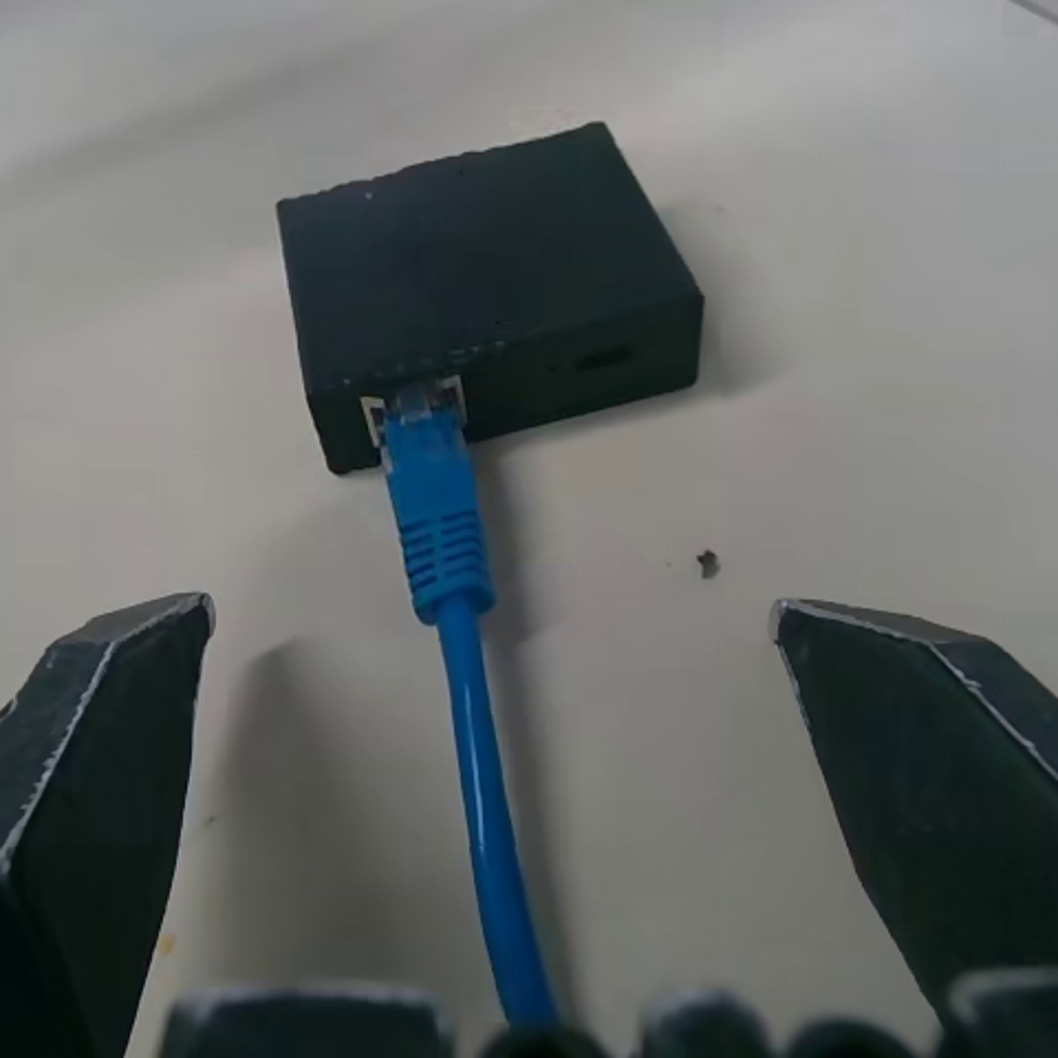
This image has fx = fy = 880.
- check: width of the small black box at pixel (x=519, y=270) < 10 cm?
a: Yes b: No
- a
